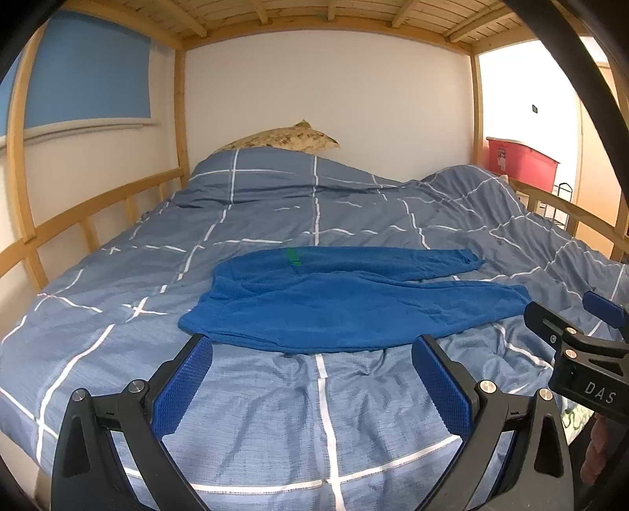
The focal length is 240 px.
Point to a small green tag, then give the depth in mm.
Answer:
[294,256], 532 mm

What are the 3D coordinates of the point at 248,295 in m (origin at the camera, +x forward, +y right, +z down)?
(0.410, -0.109, 0.047)

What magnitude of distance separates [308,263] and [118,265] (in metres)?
0.507

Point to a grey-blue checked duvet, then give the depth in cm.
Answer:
[315,413], 21.4 cm

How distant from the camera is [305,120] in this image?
3.856 ft

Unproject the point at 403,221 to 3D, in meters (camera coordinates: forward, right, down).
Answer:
(0.707, 0.288, -0.145)

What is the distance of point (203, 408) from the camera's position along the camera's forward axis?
0.640 feet

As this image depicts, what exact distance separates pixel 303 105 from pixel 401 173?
695 mm

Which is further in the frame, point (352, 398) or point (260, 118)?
point (260, 118)

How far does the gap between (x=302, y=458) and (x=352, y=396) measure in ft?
0.297

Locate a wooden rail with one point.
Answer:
[98, 212]

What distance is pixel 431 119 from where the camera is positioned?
1.141 meters

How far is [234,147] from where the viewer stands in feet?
3.113

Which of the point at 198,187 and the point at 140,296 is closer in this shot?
the point at 140,296

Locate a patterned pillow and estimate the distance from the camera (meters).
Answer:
[283,140], 0.949 meters

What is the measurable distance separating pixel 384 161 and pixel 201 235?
1098mm

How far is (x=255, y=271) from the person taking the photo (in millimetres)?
494

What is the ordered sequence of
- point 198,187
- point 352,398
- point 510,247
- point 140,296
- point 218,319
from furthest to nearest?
1. point 198,187
2. point 510,247
3. point 140,296
4. point 218,319
5. point 352,398

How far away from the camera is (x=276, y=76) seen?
3.436ft

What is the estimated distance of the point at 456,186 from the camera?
1025 millimetres

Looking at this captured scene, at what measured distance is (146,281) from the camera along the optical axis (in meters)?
0.450
